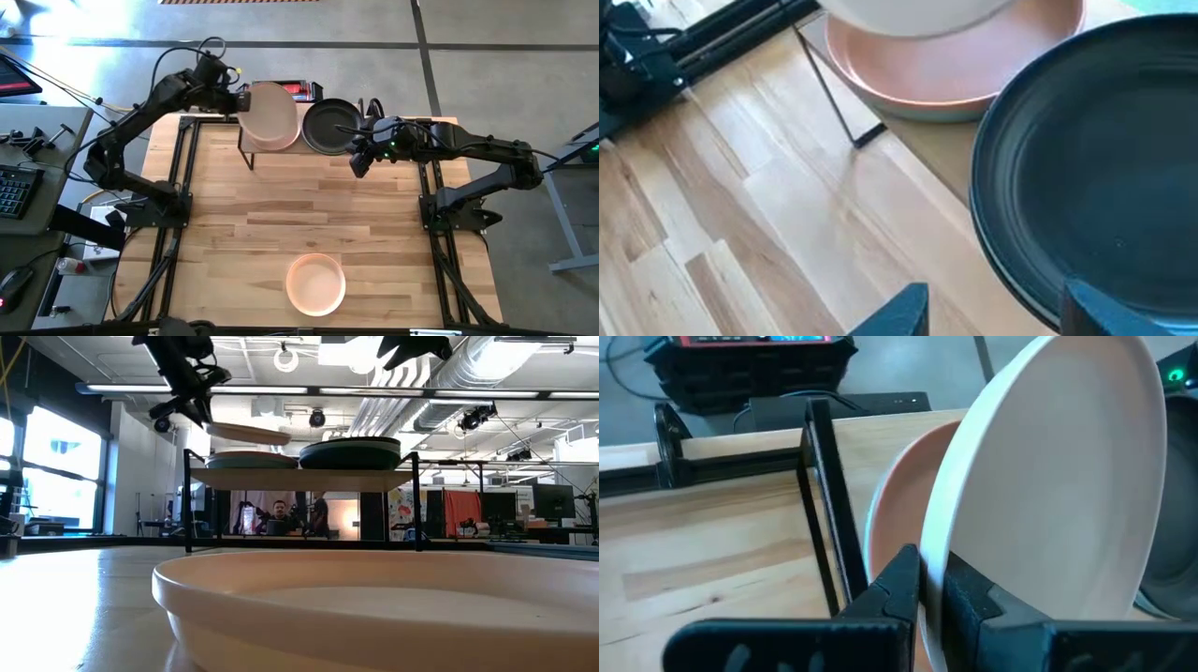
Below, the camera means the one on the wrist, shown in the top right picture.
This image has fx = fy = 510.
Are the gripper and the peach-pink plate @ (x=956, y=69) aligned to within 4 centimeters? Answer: Yes
